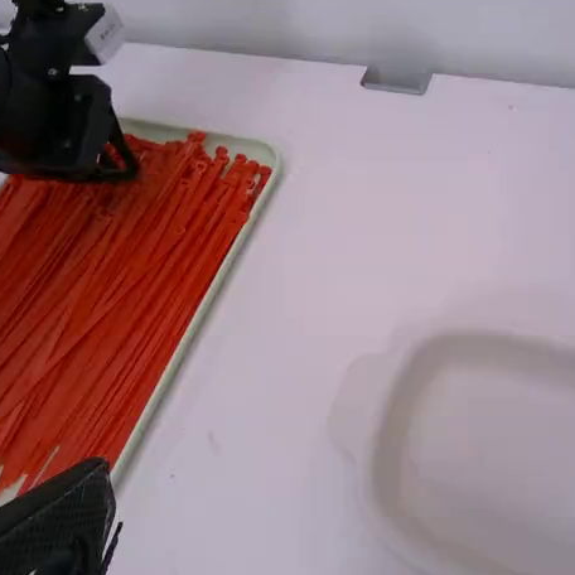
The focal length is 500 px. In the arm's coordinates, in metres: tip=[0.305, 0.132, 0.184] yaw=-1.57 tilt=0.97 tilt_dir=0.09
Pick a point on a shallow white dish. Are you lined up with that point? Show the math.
Shallow white dish: at (549, 434)
Where the gripper would land, going straight down: (404, 541)
Gap right in the image ≈ 0.090 m
Gap up in the image ≈ 0.060 m
Image right, in the arm's axes = (cos(yaw), sin(yaw)) = (cos(-1.57), sin(-1.57)) = (0.001, -1.000)
Image up, in the arm's axes = (-sin(yaw), cos(yaw)) = (1.000, 0.001)
Move = gap right × image right + gap up × image up = 0.090 × (0.001, -1.000) + 0.060 × (1.000, 0.001) = (0.060, -0.090) m
New position = tip + move = (0.305, 0.132) + (0.060, -0.090) = (0.365, 0.042) m
Distance to move = √(0.060² + (-0.090)²) = 0.108 m
Lined up (within 0.02 m)? 0.108 ≥ 0.02, so no
